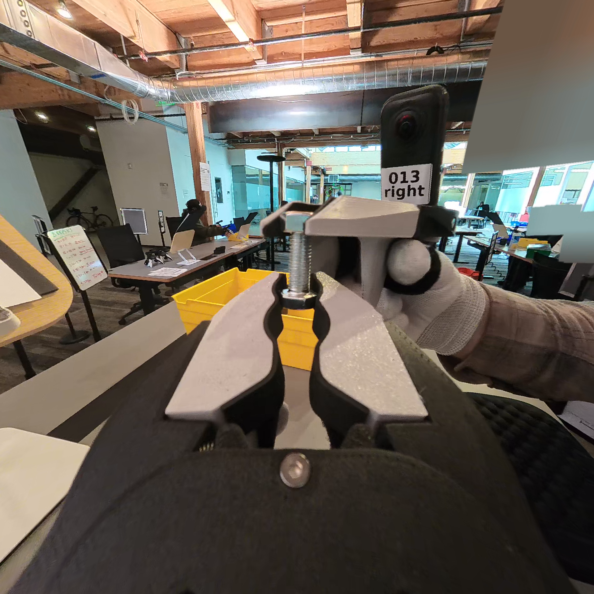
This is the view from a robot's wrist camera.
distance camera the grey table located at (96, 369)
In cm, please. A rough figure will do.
41 cm.
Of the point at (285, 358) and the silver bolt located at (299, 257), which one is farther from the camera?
The point at (285, 358).
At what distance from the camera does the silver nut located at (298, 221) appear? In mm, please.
97 mm.
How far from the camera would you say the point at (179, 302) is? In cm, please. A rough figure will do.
43 cm.
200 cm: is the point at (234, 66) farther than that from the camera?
Yes.
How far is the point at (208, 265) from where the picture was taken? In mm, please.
2816 mm.
